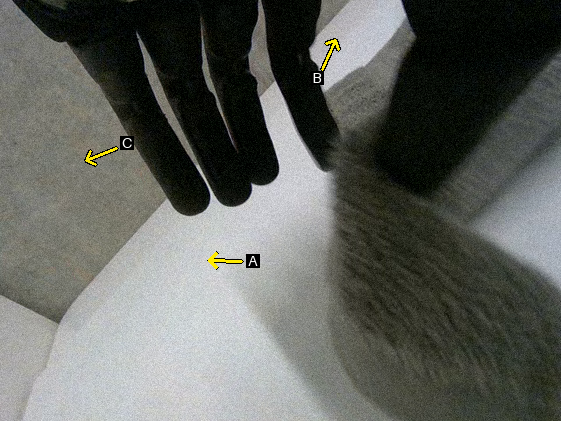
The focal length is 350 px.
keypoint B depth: 53.0 cm
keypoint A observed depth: 29.6 cm
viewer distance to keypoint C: 54.5 cm
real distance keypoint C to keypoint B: 43.5 cm
